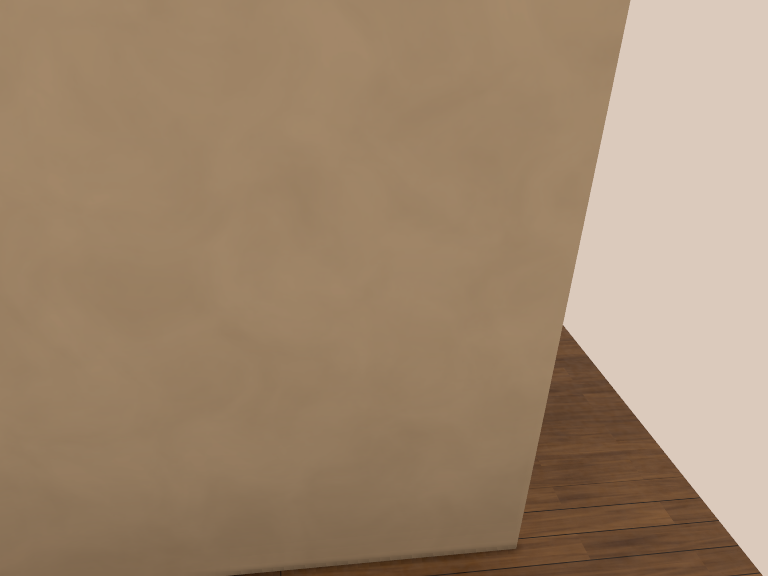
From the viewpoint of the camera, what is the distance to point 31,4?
1457 millimetres

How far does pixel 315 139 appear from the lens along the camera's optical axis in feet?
5.58

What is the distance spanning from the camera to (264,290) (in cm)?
189.0

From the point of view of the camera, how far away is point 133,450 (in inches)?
82.42

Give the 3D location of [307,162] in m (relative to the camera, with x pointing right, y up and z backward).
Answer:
(-0.217, 0.356, -1.728)

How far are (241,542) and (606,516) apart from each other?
64.61 inches

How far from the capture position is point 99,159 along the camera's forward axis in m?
1.64

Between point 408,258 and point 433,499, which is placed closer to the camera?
point 408,258

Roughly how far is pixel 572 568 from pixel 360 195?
72.50 inches

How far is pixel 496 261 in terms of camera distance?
1964 millimetres

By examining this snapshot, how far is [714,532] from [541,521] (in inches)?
30.76

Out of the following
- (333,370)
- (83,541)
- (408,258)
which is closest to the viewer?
(408,258)

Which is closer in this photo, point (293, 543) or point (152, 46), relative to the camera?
point (152, 46)

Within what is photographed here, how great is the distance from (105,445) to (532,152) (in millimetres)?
1694

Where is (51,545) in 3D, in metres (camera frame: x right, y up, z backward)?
(-1.219, -0.944, -2.233)

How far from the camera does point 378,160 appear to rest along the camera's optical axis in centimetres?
175.5

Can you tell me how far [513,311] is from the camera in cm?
206.2

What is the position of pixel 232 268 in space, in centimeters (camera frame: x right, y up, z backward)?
(-45.8, 5.9, -184.1)

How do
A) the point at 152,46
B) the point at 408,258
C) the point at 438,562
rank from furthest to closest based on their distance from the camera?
the point at 438,562 → the point at 408,258 → the point at 152,46

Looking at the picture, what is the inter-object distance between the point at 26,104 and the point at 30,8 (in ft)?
0.76

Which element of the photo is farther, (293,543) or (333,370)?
(293,543)

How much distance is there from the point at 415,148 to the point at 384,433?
1047mm

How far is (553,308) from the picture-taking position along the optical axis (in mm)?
2080
